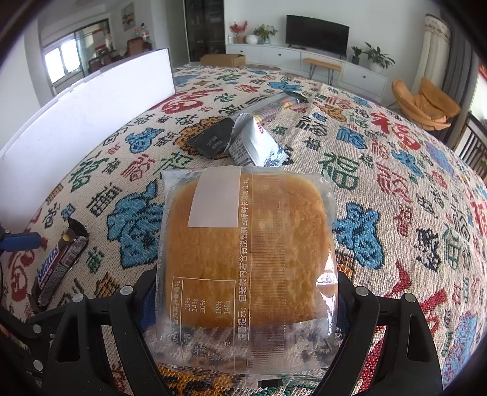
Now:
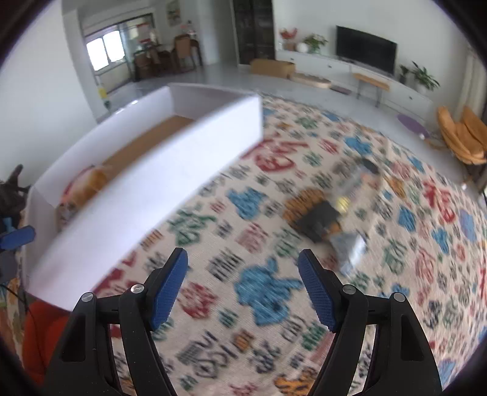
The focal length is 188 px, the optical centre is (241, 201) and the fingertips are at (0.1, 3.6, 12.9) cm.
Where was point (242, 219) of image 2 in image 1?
[132, 153]
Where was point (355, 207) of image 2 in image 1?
[272, 125]
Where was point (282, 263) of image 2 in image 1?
[164, 186]
